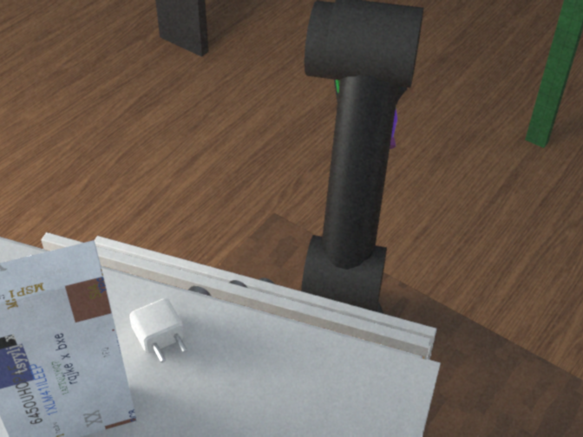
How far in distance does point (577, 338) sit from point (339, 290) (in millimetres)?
1354

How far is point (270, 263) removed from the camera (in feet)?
4.683

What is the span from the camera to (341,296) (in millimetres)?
1208

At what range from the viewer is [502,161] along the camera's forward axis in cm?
281.8

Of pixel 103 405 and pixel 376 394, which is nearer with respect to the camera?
pixel 103 405

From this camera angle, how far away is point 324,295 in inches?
47.76

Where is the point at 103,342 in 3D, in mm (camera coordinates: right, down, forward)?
(-127, 83, 576)

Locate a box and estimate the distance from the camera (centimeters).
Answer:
(46, 342), 55.6 centimeters

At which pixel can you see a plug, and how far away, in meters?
(158,327), 0.690 meters

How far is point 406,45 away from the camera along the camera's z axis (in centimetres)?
103.6

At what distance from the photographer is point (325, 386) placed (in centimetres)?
68.2

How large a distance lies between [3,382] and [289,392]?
0.221m

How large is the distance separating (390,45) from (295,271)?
492 millimetres

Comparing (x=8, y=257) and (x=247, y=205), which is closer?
(x=8, y=257)

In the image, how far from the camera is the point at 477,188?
8.960 feet

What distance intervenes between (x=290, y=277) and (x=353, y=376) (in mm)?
720

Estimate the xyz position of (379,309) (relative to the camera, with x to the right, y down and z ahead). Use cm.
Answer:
(13.4, 14.0, 132.0)

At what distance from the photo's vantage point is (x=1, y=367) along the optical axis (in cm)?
55.8

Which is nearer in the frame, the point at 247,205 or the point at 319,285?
the point at 319,285
